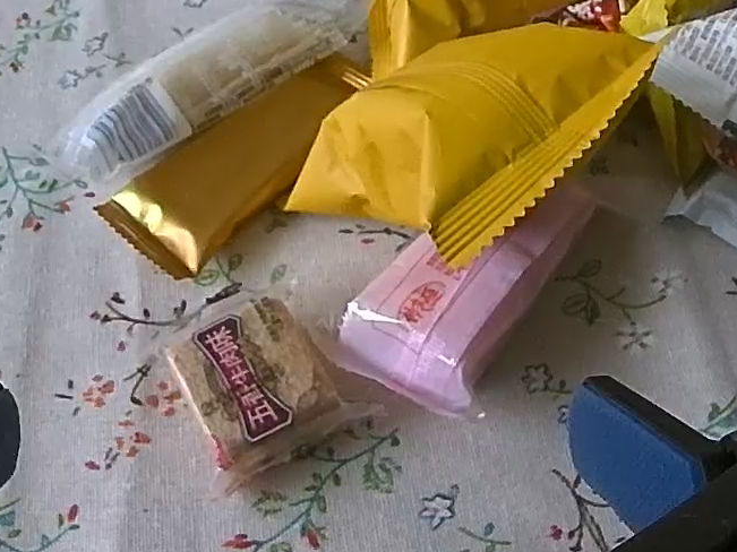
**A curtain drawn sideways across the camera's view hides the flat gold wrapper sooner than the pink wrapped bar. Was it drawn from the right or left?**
Left.

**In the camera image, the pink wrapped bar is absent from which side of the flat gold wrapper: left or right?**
Left.

